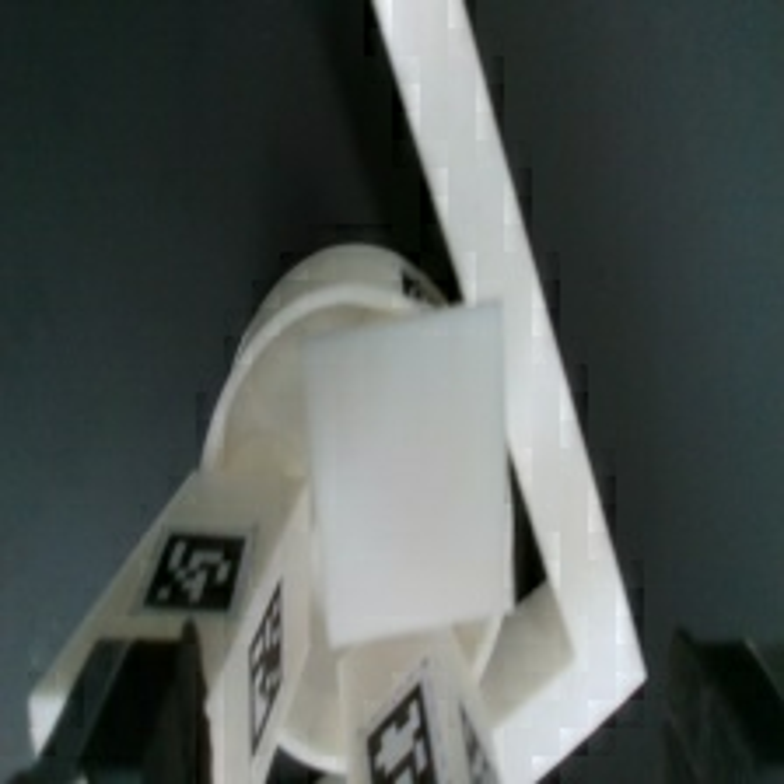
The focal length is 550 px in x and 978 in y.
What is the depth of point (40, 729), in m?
0.104
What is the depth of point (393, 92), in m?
0.179
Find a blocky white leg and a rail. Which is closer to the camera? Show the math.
Blocky white leg: pixel (393, 491), depth ≈ 9.6 cm
Rail: pixel (474, 176), depth ≈ 15.6 cm
Depths: 9.6 < 15.6
Answer: blocky white leg
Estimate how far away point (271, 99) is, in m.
0.177
